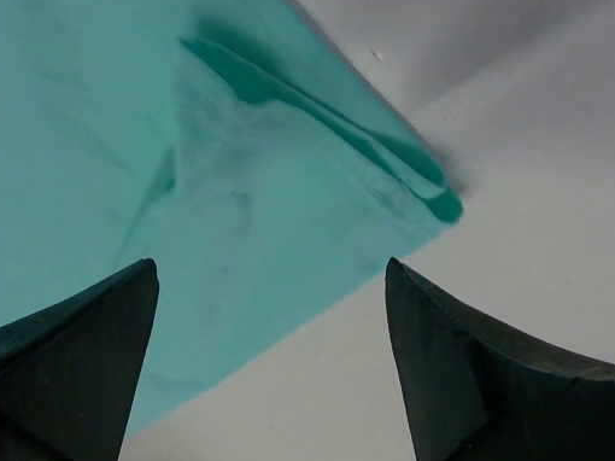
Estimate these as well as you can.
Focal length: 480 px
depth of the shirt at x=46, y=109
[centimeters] 19.2 cm.
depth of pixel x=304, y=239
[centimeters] 22.6 cm.
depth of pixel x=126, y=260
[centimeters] 25.1 cm.
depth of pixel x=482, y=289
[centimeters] 23.7 cm.
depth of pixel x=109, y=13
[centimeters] 16.3 cm.
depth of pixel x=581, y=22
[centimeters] 15.0 cm.
